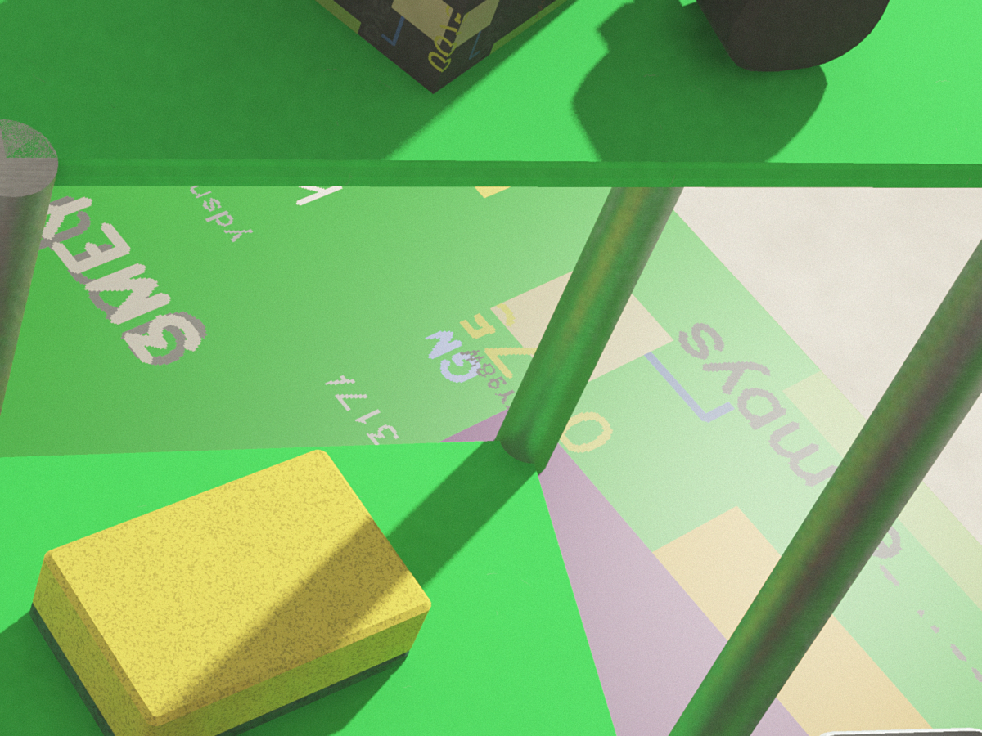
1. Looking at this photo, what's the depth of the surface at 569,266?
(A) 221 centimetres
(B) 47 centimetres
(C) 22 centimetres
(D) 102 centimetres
D
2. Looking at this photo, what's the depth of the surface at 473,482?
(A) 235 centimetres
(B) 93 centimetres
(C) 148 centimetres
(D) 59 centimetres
B
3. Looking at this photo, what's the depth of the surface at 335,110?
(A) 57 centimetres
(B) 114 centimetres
A
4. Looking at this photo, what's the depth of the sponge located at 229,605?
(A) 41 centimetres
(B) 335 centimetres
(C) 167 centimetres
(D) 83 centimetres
D
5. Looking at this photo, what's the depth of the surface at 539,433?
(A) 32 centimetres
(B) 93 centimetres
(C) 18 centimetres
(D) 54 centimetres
B
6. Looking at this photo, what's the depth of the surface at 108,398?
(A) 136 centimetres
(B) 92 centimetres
B
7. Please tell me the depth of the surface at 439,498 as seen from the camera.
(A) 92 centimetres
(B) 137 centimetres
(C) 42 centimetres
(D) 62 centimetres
A
